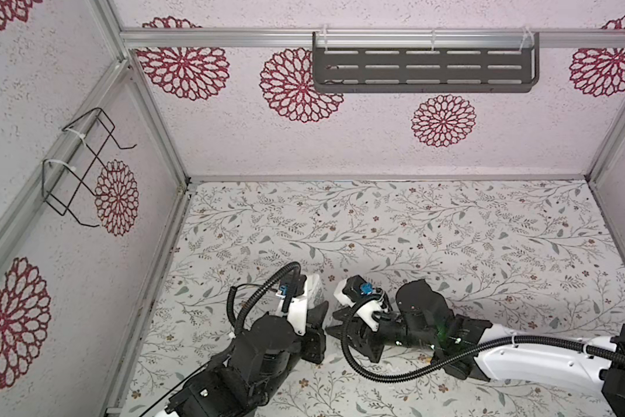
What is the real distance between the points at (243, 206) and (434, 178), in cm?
54.4
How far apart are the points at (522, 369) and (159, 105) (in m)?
1.013
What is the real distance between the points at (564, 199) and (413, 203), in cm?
41.7
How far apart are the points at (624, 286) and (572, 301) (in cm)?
14.3
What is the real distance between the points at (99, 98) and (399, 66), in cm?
62.0
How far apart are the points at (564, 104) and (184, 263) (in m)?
1.030
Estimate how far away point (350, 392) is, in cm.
85.8
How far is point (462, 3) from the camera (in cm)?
91.2
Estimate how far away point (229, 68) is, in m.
1.021
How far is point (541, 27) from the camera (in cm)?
94.8
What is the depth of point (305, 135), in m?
1.176
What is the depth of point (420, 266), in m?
1.052
